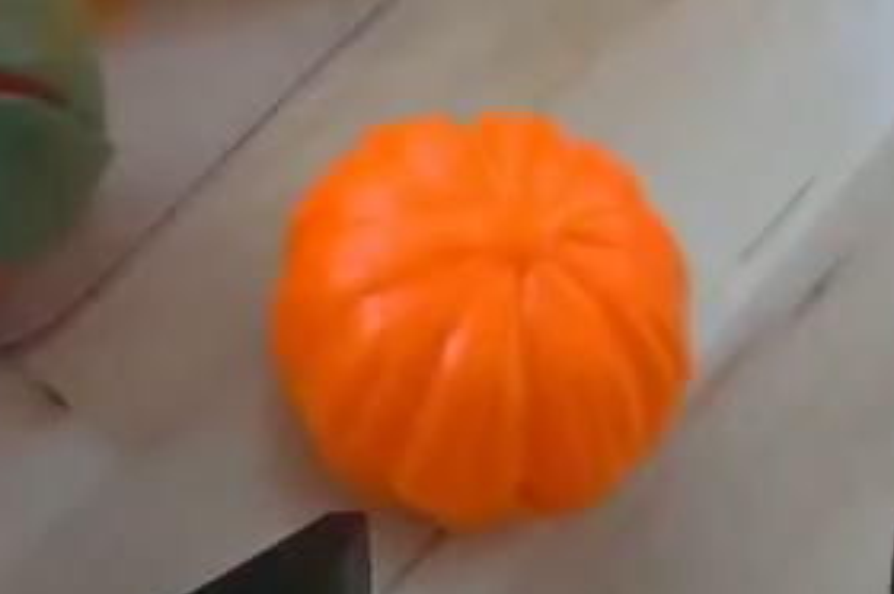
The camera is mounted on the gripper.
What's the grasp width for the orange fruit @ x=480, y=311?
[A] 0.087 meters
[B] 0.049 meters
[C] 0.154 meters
B
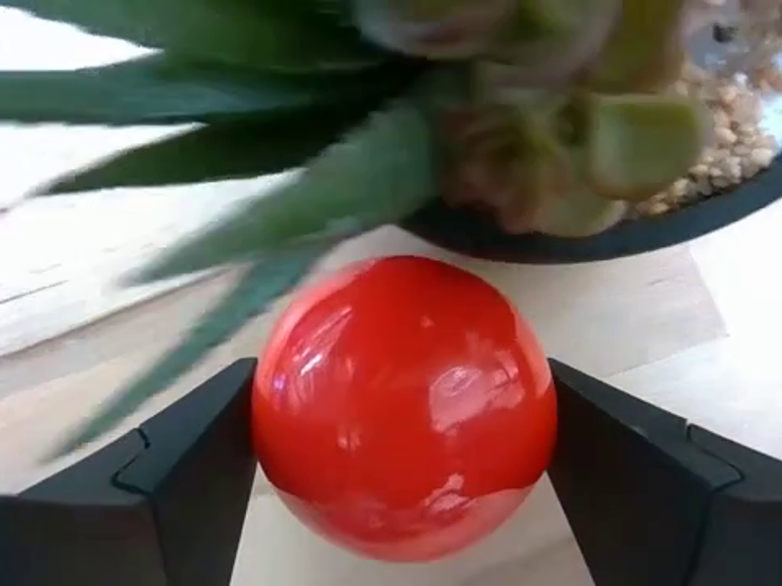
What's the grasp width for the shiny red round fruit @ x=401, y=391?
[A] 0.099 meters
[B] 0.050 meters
B
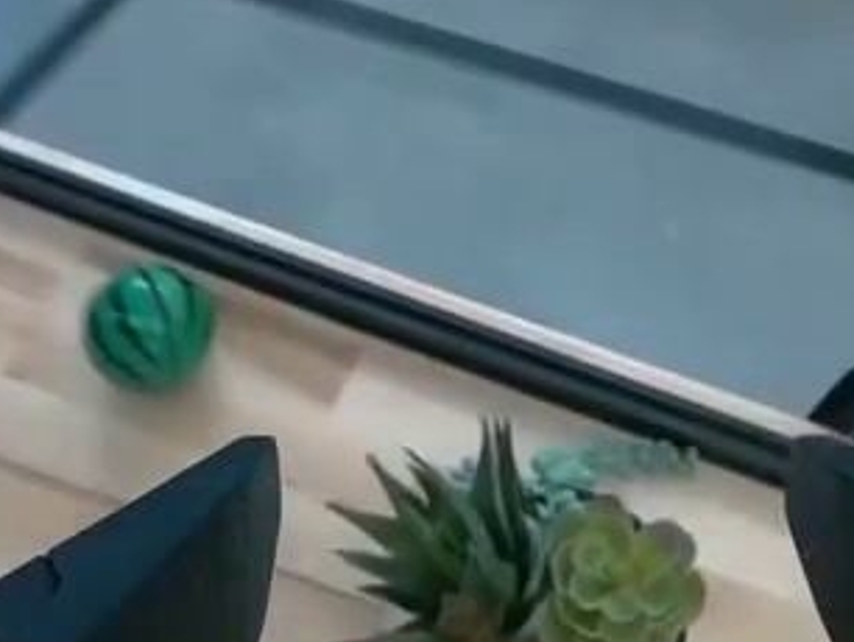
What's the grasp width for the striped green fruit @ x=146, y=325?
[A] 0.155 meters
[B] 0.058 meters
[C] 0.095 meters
B
